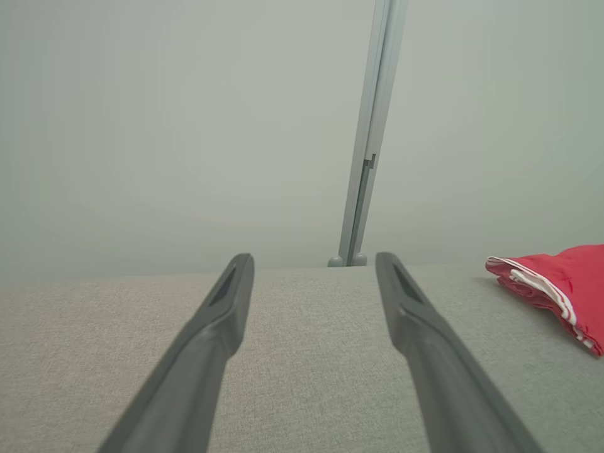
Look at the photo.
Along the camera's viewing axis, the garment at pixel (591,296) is 360 mm out.
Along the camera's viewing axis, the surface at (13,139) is 558 mm out.
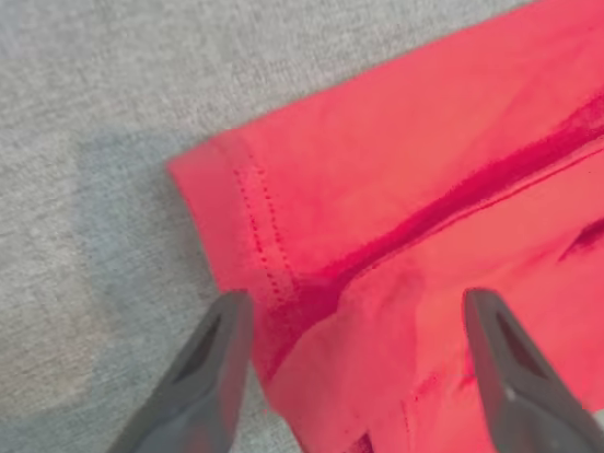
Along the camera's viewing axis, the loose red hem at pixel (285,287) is 138 mm out.
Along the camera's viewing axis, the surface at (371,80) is 146 mm out.
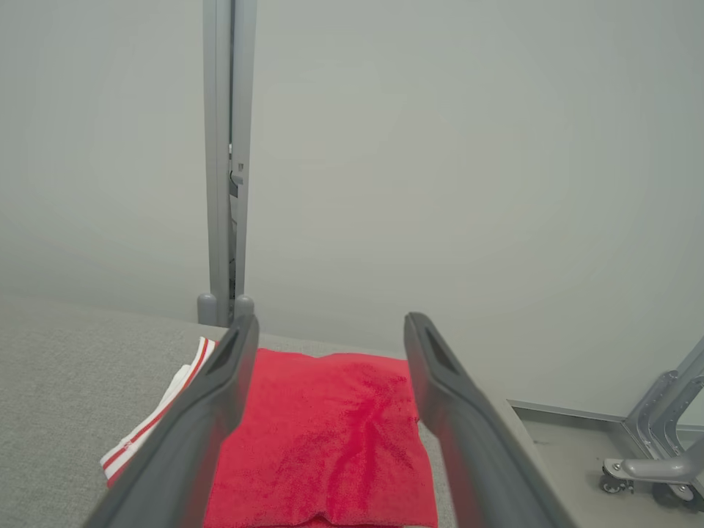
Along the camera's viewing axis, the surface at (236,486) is 236 mm out.
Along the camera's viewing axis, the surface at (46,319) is 381 mm out.
